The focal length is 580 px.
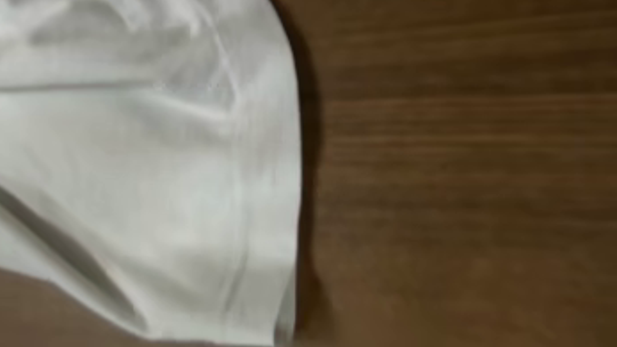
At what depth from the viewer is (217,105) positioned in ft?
0.749

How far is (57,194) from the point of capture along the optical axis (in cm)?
25.0

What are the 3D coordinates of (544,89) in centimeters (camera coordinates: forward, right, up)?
(19.7, 7.3, 2.6)

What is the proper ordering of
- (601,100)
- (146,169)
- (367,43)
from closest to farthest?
(601,100) < (367,43) < (146,169)

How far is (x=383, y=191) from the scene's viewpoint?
209mm

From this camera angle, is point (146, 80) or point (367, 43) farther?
point (146, 80)

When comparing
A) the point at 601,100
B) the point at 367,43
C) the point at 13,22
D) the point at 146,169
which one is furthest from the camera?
the point at 13,22

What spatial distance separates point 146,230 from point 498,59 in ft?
0.483

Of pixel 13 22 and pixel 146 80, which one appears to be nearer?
pixel 146 80

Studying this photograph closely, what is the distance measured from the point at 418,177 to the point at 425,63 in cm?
3.9

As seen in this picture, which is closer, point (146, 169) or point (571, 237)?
point (571, 237)

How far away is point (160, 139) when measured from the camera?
235mm

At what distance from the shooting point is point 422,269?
205 mm

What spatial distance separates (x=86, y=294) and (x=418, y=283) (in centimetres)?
14.1

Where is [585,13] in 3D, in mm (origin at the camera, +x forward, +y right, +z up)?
(194, 84, 50)

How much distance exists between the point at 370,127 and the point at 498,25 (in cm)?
5.2

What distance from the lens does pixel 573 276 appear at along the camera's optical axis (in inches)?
7.57

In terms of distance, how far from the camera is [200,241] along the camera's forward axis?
0.749 feet

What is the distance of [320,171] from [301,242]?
27 mm

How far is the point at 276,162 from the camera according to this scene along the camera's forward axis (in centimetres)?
22.0

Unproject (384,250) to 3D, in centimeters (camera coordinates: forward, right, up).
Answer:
(20.8, 2.6, -2.7)

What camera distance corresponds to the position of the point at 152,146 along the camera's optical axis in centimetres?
23.6

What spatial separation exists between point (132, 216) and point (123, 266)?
22mm
